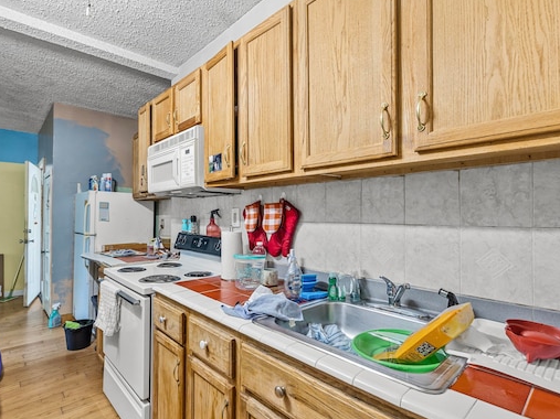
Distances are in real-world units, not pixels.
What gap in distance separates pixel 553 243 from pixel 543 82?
0.50 meters

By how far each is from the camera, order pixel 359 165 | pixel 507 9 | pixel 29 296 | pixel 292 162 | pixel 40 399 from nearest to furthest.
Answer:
pixel 507 9
pixel 359 165
pixel 292 162
pixel 40 399
pixel 29 296

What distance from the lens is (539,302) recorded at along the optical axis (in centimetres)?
102

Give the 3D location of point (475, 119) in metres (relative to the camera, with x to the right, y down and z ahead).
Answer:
(0.54, -0.25, 0.90)

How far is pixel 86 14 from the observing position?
198 centimetres

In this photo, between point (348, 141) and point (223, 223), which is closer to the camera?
point (348, 141)

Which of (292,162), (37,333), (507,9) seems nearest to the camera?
(507,9)

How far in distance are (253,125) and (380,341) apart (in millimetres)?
1137

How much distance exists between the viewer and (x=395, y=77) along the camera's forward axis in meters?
1.06

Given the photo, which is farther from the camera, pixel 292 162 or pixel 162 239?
pixel 162 239

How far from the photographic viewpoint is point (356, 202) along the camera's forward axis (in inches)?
59.4

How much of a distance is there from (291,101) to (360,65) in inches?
14.4

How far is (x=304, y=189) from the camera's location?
5.74ft

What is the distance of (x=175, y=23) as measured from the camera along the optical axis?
212 cm

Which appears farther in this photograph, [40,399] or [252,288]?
[40,399]

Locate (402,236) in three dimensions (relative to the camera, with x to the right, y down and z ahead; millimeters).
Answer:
(513, 115, 1341)

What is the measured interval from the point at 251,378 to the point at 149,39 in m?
2.36

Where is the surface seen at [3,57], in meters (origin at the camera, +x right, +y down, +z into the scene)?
(-2.27, -1.24, 2.54)

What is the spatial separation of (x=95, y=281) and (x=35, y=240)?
52.7 inches

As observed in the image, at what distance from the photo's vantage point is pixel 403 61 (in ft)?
3.44

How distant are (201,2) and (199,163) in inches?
38.3

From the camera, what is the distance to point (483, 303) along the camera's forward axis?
44.2 inches

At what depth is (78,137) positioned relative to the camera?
3.67m
